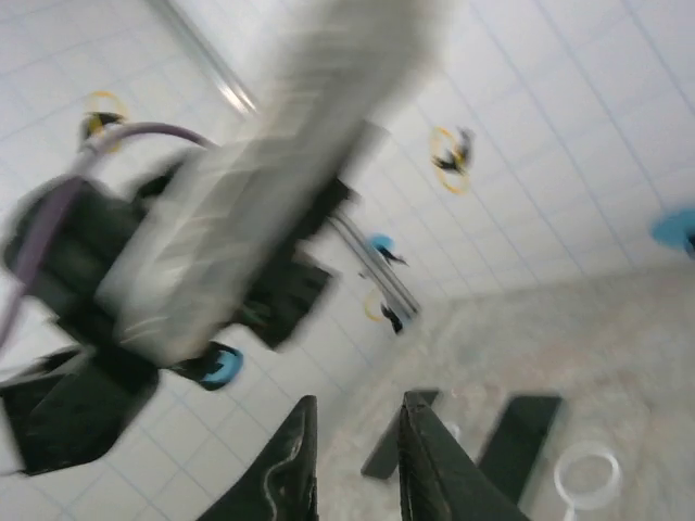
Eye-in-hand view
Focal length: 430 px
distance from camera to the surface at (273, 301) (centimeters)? 18.6 cm.
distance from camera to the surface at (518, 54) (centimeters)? 48.1 cm.
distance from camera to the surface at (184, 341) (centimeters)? 22.5 cm.
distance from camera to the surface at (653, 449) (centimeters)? 33.4 cm.
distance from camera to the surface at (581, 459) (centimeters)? 36.8 cm.
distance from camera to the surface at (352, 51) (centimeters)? 14.3 cm.
